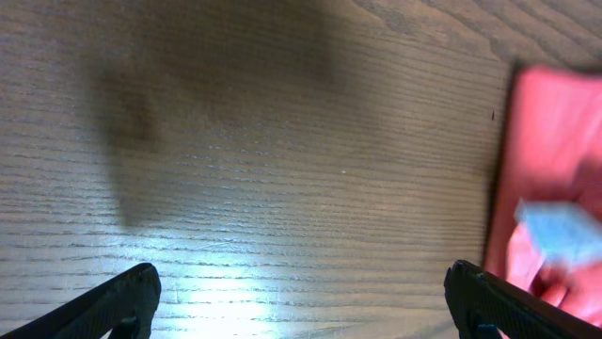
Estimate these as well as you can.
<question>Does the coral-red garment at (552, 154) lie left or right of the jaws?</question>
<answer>That's right.</answer>
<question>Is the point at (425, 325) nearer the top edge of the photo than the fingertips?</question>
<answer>No.</answer>
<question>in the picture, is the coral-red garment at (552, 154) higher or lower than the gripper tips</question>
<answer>The coral-red garment at (552, 154) is higher in the picture.</answer>
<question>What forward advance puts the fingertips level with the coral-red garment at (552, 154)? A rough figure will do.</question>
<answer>Approximately 14 centimeters.</answer>
